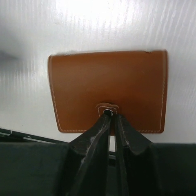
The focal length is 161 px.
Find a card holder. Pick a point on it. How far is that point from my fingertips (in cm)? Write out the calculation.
Where the fingertips would meet: pixel (112, 117), depth: about 14.9 cm
Card holder: pixel (108, 81), depth: about 13.4 cm
Forward = object depth - fingertip depth = 13.4 - 14.9 = -1.5 cm
Right of the fingertips: about -0.4 cm
Down from the fingertips: about -3.2 cm
Distance = sqrt(forward^2 + right^2 + down^2) = sqrt((-1.5)^2 + (-0.4)^2 + (-3.2)^2) = 3.6 cm
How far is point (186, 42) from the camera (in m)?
0.146
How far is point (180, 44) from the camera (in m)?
0.147
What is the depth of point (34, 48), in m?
0.149
